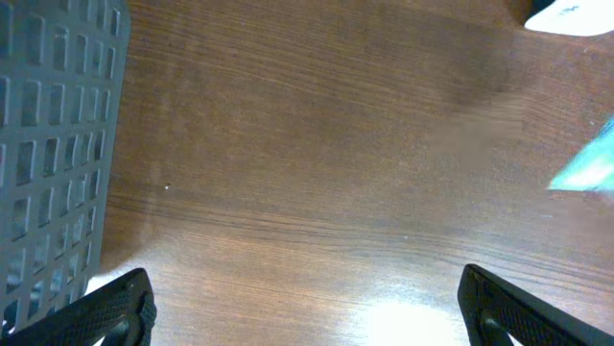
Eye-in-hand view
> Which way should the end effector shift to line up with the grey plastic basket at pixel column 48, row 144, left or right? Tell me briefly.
Hmm, left.
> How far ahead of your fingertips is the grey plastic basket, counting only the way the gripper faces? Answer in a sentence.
I'd say 5.3 inches.
